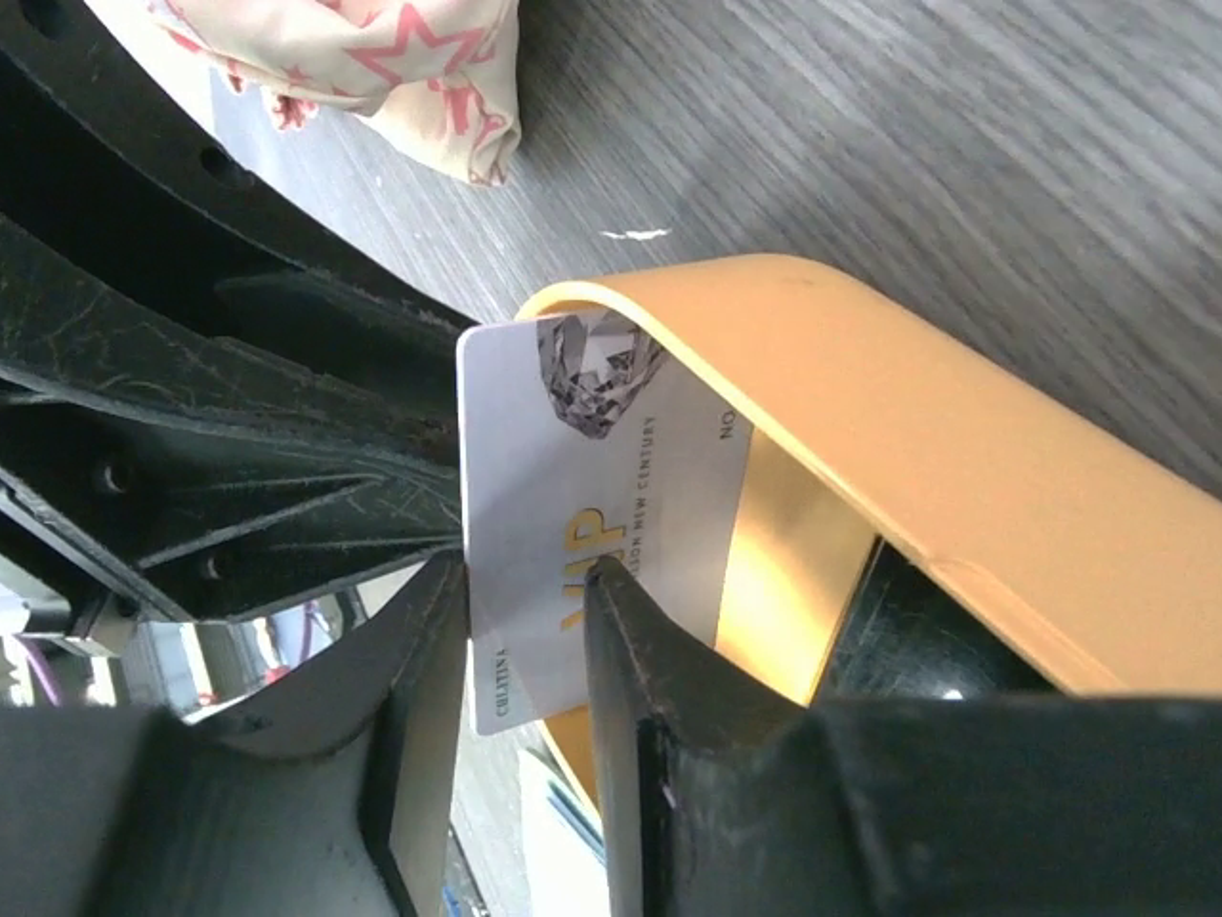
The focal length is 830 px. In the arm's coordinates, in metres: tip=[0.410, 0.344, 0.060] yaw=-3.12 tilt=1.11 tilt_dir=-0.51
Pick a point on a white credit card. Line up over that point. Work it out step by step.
White credit card: pixel (598, 476)
Where the gripper would land: (718, 511)
Error right in the image ≈ 0.015 m (measured parallel to the ground, though from here the point appears left of the landing spot)
Error up in the image ≈ 0.023 m
Image right, in the arm's axes = (cos(yaw), sin(yaw)) = (cos(-3.12), sin(-3.12)) = (-1.000, -0.022)
Image up, in the arm's axes = (-sin(yaw), cos(yaw)) = (0.022, -1.000)
Move = error right × image right + error up × image up = 0.015 × (-1.000, -0.022) + 0.023 × (0.022, -1.000) = (-0.014, -0.023) m
Target = tip + move = (0.410, 0.344) + (-0.014, -0.023) = (0.396, 0.321) m
Distance to move = √((-0.014)² + (-0.023)²) = 0.027 m
Lined up to begin with (within 0.02 m)? 0.027 ≥ 0.02, so no
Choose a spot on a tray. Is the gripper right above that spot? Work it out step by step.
Tray: pixel (965, 476)
Where the gripper would land: (718, 511)
Error right in the image ≈ 0.071 m
Error up in the image ≈ 0.042 m
Image right, in the arm's axes = (cos(yaw), sin(yaw)) = (cos(-3.12), sin(-3.12)) = (-1.000, -0.022)
Image up, in the arm's axes = (-sin(yaw), cos(yaw)) = (0.022, -1.000)
Move = error right × image right + error up × image up = 0.071 × (-1.000, -0.022) + 0.042 × (0.022, -1.000) = (-0.070, -0.044) m
Target = tip + move = (0.410, 0.344) + (-0.070, -0.044) = (0.340, 0.300) m
Distance to move = √((-0.070)² + (-0.044)²) = 0.083 m
Lined up (within 0.02 m)? 0.083 ≥ 0.02, so no
